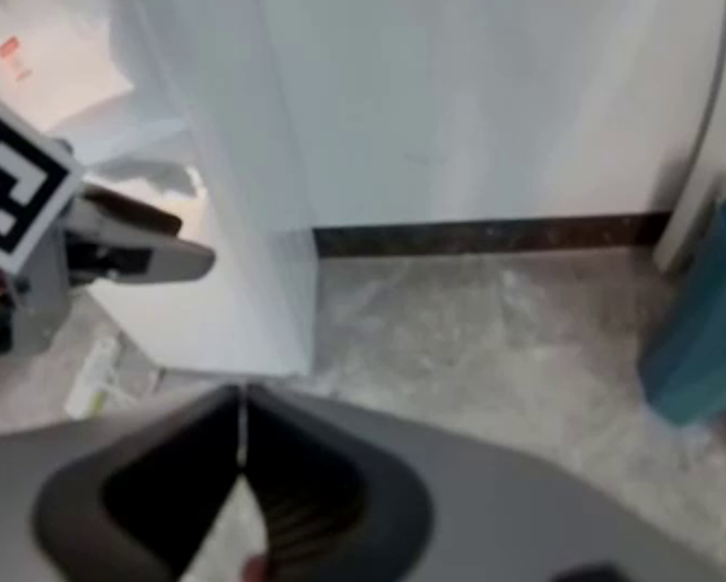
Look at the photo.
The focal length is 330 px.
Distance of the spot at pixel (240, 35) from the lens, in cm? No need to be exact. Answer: Around 26 cm.
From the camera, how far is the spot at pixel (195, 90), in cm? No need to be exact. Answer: 19 cm from the camera.
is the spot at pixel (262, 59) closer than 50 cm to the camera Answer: Yes
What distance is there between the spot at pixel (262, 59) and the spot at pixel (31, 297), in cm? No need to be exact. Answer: Close to 39 cm.
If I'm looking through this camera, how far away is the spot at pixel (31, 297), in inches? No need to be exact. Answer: I'd estimate 4 in.
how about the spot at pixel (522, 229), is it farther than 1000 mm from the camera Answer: No
